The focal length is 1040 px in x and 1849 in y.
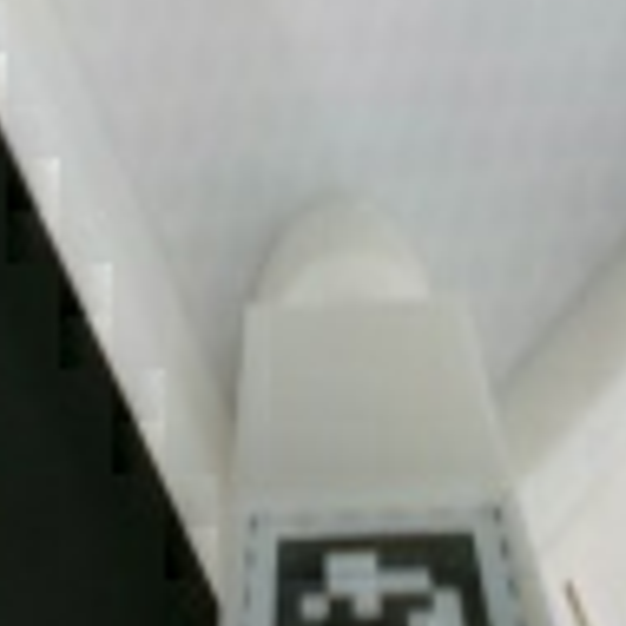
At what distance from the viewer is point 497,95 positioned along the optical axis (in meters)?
0.178

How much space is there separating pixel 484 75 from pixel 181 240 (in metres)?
0.054

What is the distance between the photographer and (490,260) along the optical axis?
0.182 meters

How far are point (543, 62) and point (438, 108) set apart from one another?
0.060 feet

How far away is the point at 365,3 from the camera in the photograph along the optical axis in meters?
0.175

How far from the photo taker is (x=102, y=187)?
0.164 metres

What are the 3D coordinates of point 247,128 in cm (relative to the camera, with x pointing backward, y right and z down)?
(-17.8, -1.1, -1.7)

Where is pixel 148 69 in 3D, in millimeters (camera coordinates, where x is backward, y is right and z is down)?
(-176, -27, -23)

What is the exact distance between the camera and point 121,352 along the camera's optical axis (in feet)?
0.510

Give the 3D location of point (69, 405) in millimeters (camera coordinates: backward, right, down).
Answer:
(-186, -43, 9)

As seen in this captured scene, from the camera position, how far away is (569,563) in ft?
0.533

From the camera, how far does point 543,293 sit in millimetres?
183

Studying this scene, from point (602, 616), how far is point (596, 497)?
11 mm

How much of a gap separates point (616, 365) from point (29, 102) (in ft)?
0.296

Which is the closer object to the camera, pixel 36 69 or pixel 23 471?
pixel 36 69

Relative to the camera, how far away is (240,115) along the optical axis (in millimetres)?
178

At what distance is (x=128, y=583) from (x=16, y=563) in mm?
20

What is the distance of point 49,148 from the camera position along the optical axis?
0.494 ft

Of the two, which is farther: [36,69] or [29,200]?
[29,200]
